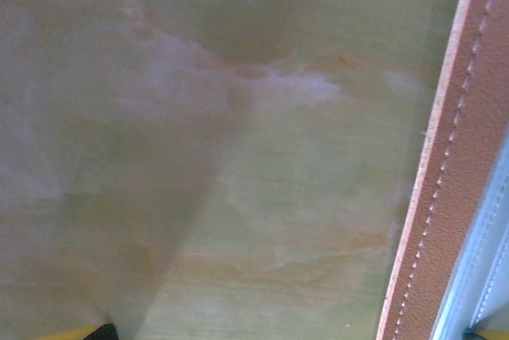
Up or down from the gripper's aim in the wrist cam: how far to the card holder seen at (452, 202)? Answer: Target offset 0.04 m up.
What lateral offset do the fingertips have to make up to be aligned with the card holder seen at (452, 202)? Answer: 0.03 m to the right, approximately.
